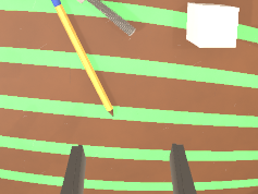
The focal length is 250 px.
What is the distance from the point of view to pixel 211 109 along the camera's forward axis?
0.291 metres

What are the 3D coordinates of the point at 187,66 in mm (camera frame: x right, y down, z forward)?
(63, -33, 266)

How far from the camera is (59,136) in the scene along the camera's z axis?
285 mm

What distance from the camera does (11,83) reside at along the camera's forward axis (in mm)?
253

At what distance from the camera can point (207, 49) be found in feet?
0.854

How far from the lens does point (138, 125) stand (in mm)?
289

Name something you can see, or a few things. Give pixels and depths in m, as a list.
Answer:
- pencil (81, 51): 0.241 m
- cube (212, 25): 0.212 m

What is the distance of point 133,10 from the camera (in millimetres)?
237

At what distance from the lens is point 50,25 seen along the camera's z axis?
0.768 ft

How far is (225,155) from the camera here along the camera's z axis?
0.323 m
